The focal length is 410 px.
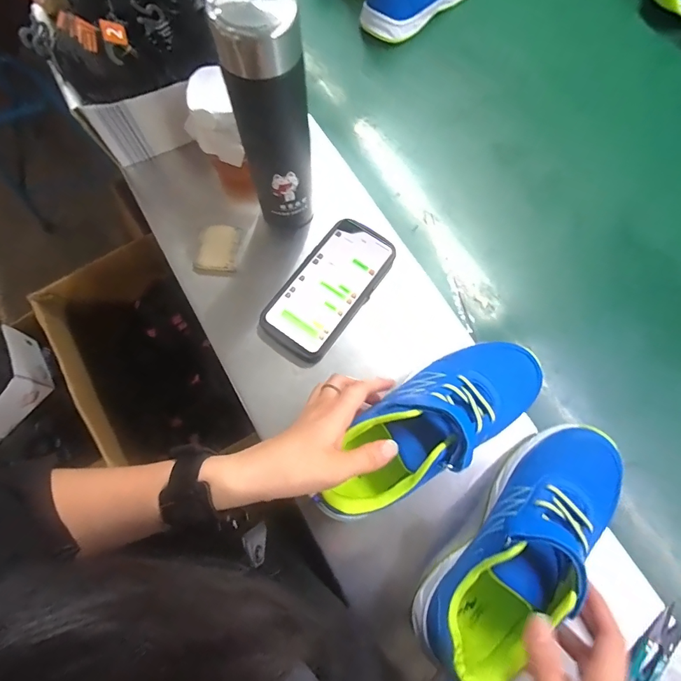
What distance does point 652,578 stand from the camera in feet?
1.24

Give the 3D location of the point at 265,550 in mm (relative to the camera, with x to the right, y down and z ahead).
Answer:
(-59, 163, 318)

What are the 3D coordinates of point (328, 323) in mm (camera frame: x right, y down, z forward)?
(-13, -18, 429)

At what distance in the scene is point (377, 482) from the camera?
37.8cm

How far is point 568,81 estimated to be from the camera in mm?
542

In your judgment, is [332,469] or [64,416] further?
[64,416]

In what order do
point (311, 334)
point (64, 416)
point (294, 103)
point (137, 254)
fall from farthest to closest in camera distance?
point (64, 416) > point (137, 254) > point (311, 334) > point (294, 103)

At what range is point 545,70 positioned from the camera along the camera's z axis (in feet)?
1.81

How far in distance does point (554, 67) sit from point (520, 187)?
0.19 m

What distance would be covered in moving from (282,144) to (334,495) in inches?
11.76

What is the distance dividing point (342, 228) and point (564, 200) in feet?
0.92

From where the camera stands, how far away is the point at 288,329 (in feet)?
1.40

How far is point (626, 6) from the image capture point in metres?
0.59

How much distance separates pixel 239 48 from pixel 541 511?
1.327 feet

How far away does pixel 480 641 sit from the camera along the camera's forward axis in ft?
1.09

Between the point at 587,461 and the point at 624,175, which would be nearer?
the point at 587,461

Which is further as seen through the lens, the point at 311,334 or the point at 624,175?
the point at 624,175

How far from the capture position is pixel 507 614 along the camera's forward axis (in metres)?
0.34

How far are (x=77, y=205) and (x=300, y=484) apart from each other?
4.447 ft

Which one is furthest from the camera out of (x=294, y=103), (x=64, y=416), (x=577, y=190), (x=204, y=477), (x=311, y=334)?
(x=64, y=416)

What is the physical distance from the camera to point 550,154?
1.704 ft

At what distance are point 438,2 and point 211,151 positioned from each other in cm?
41.2

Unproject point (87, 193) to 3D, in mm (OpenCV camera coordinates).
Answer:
(-776, -452, 1259)
